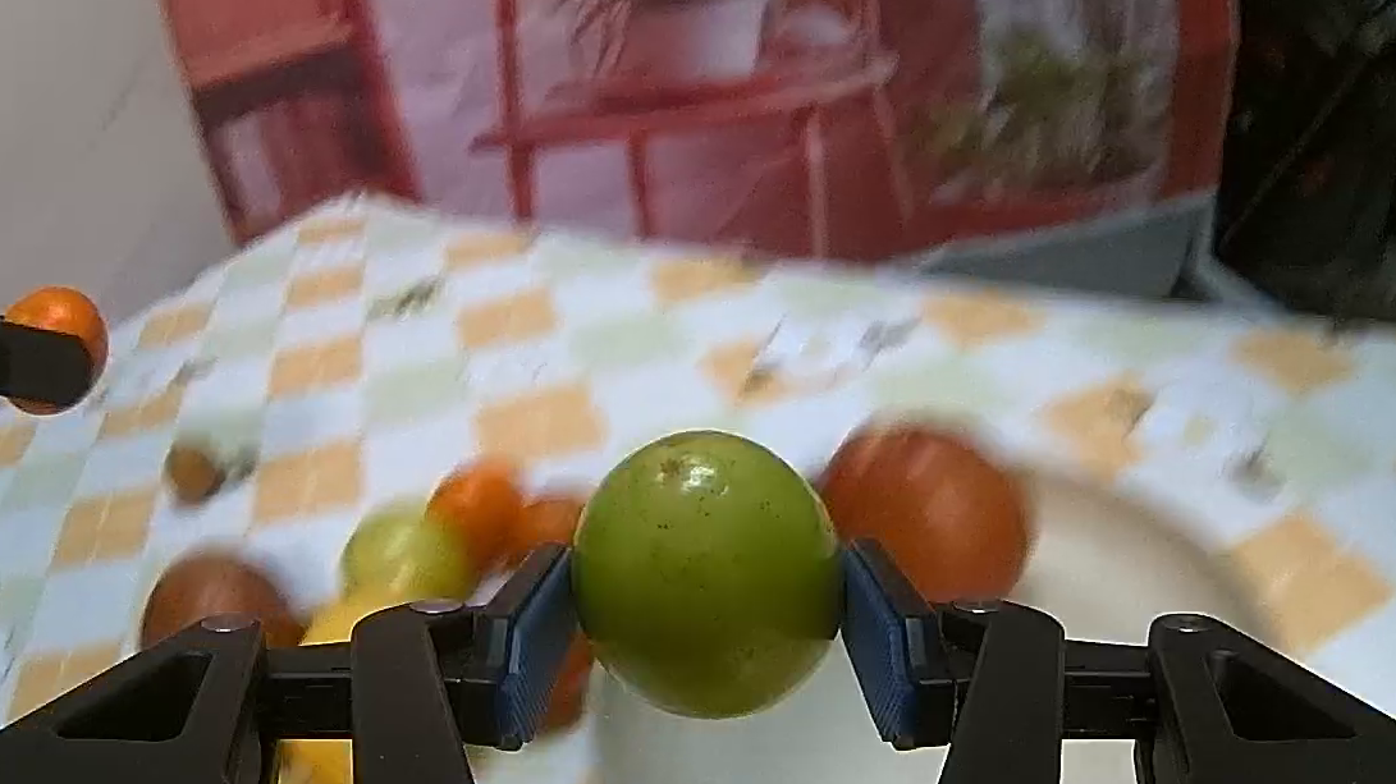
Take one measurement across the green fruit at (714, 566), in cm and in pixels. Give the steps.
True size ≈ 3.8 cm
Edges: (623, 681), (792, 469)
Size in the image = √((792 - 623)² + (681 - 469)²) = 271 px
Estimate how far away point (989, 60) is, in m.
1.041
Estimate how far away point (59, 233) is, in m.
1.130
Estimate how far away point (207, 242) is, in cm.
118.9
